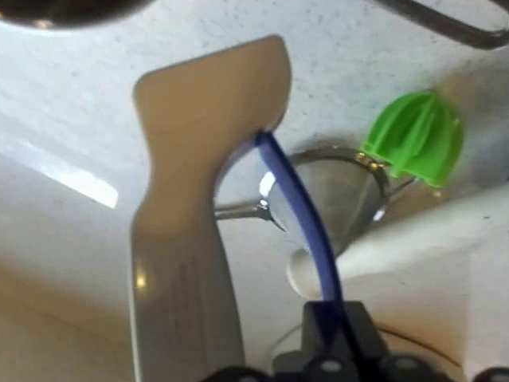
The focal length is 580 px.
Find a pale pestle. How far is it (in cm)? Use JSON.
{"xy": [499, 208], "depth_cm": 37.3}
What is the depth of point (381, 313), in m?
0.585
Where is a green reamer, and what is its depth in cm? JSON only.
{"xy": [417, 136], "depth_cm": 35.8}
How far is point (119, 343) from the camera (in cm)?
71.6
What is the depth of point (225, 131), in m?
0.170
